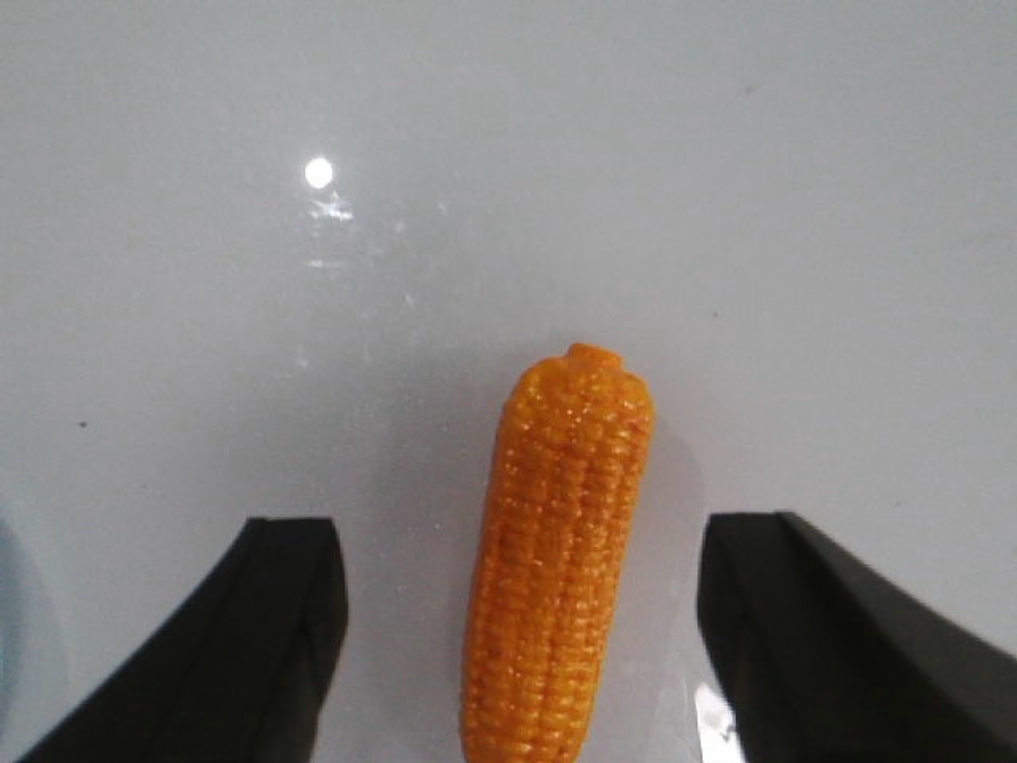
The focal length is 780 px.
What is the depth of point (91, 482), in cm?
28.6
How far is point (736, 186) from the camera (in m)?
0.276
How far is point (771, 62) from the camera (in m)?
0.284
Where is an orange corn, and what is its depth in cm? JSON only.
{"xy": [577, 417], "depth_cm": 22.4}
